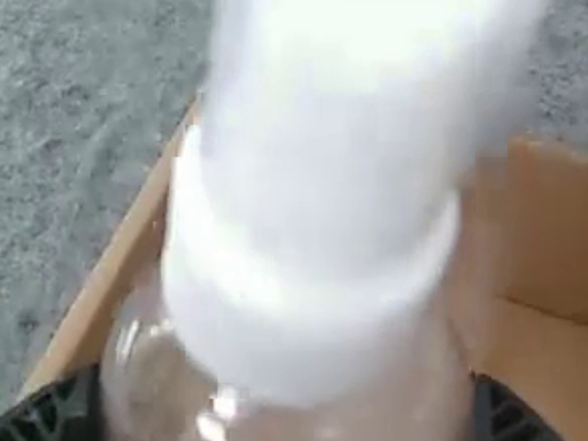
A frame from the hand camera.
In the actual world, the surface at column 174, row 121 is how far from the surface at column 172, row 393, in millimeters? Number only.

145

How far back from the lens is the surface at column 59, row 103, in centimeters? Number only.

24.8

